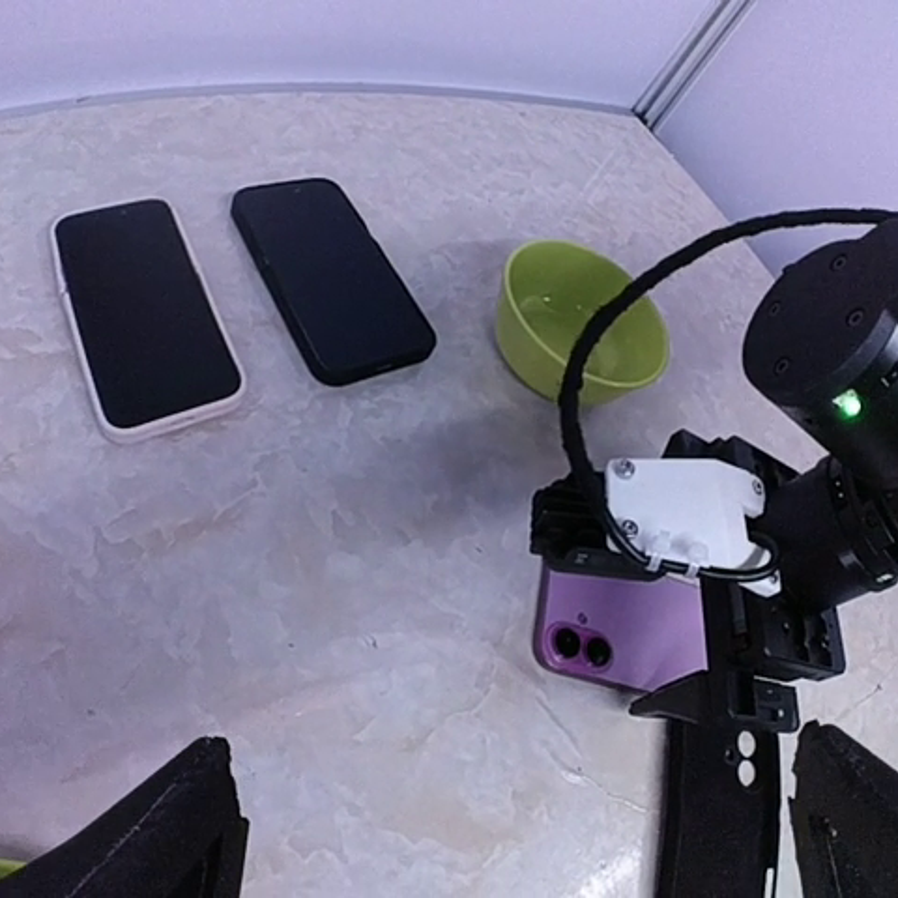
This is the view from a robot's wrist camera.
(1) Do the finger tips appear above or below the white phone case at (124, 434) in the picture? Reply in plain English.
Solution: The finger tips appear below the white phone case at (124, 434) in the picture.
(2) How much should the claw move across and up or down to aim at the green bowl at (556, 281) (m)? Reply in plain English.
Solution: Just 0.032 meters right and 0.002 meters up.
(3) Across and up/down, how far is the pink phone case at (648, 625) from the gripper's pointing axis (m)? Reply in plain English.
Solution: Aligning the claw with the pink phone case at (648, 625) in gripper coordinates takes 0.075 meters right and 0.148 meters down.
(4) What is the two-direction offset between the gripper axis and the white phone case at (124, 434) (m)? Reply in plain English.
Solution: The sideways and vertical offset from the gripper's axis to the white phone case at (124, 434) is 0.172 meters left and 0.023 meters down.
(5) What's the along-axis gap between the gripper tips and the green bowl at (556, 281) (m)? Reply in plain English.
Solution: Close to 0.356 meters.
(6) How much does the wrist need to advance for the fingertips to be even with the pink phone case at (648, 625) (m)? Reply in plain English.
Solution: 0.203 meters more.
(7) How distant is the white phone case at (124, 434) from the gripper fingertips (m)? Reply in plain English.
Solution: My estimate: 0.249 meters.
